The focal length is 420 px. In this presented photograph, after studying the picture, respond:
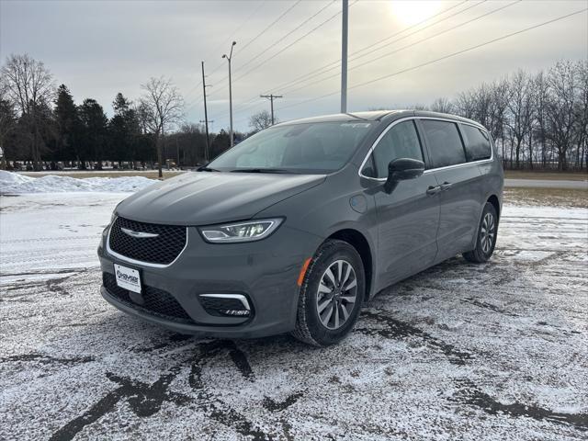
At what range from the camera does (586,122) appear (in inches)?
1948

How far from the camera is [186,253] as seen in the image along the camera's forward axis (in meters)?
2.62

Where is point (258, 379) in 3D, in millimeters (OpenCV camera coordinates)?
(-221, 994, 2635)

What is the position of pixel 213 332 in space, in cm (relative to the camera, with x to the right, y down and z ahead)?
(-50, 69, 263)

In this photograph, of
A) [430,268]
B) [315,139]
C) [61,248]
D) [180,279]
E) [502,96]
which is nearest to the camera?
[180,279]

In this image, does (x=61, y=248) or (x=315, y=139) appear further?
(x=61, y=248)

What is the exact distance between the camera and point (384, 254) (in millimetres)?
3445

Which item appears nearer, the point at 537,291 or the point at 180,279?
the point at 180,279

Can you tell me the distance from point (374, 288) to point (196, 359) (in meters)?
1.48

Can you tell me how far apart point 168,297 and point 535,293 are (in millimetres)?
3658

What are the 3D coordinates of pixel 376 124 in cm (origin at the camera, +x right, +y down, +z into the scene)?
(73, -86, 377)

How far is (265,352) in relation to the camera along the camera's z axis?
3008 mm

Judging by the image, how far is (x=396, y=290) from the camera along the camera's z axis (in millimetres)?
4363

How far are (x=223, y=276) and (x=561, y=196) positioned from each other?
17.1 meters

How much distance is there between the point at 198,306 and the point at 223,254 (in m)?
0.37

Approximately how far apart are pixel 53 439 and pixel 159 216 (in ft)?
4.47

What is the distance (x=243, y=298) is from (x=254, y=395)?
1.85 ft

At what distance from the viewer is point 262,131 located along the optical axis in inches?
186

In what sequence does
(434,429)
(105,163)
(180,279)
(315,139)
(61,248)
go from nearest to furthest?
(434,429)
(180,279)
(315,139)
(61,248)
(105,163)

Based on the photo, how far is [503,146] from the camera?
6166cm

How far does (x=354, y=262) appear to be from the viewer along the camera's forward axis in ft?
10.3

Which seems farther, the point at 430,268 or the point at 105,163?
the point at 105,163

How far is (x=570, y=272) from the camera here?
5.15m
